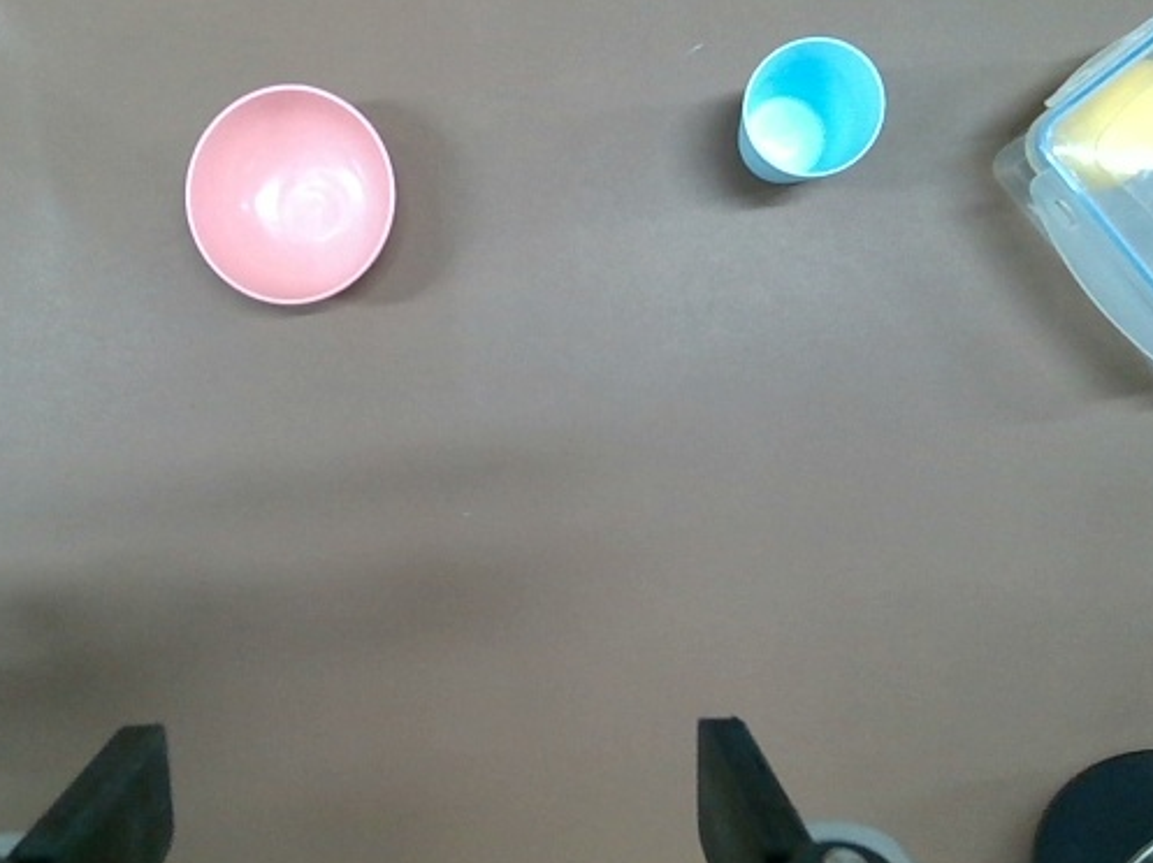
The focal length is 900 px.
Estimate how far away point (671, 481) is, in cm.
59.8
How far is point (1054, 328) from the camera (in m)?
0.566
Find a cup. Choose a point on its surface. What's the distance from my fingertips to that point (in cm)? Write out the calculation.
Where the fingertips would meet: pixel (438, 731), depth ≈ 16.4 cm
Cup: pixel (813, 98), depth ≈ 56.3 cm
Ahead = object depth − fingertip depth = 56.3 − 16.4 = 39.9 cm
Right of the fingertips ≈ 21.0 cm
Down from the fingertips ≈ -25.3 cm
Total distance = √(ahead² + right² + down²) = √(39.9² + 21.0² + (-25.3)²) = 51.7 cm
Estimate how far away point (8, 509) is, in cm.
65.2
